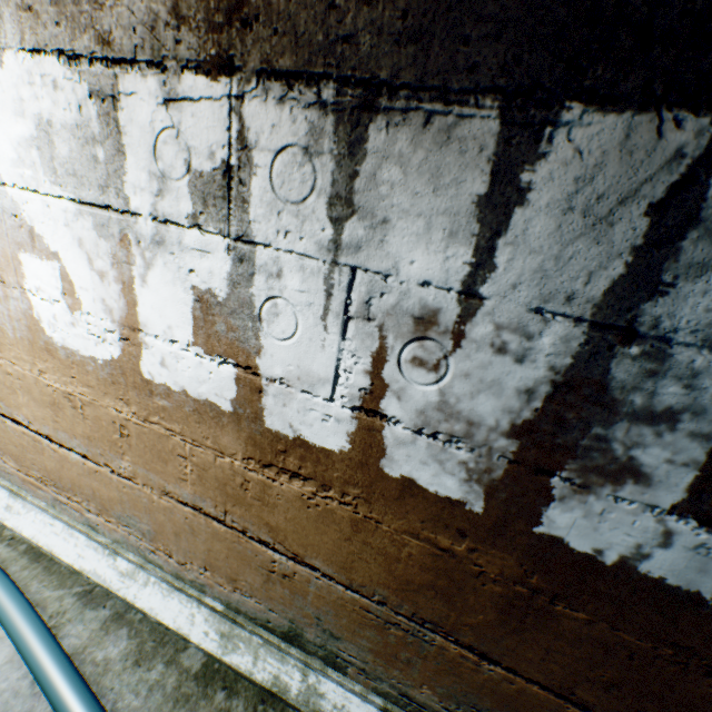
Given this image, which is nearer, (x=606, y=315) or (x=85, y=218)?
(x=606, y=315)

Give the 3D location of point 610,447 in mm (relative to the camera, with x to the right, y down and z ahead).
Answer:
(503, 182, 705)

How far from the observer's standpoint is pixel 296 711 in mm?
1306

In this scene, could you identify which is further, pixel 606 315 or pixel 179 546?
pixel 179 546

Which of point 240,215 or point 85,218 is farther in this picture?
point 85,218

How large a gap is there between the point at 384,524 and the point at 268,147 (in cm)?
97

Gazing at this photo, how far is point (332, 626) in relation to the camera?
4.00ft

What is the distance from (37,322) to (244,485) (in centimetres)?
94

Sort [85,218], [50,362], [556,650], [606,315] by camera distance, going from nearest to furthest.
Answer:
[606,315] < [556,650] < [85,218] < [50,362]

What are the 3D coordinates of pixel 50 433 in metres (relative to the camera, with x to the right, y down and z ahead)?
(-1.27, 0.32, 1.48)

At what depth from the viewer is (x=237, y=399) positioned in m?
1.03

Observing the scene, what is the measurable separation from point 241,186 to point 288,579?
1.22 m

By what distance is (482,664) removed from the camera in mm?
1022

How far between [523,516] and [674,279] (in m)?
0.57

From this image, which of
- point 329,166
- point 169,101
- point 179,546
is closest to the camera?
point 329,166

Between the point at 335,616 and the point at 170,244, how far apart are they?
4.16 feet

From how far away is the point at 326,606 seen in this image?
3.92 ft

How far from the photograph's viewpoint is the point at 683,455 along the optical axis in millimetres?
663

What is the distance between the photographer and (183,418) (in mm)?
1144

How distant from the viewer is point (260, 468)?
109 centimetres

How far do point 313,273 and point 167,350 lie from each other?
560 millimetres

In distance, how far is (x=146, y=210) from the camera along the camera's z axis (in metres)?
0.93

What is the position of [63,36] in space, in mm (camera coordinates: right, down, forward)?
(-693, -759, 845)
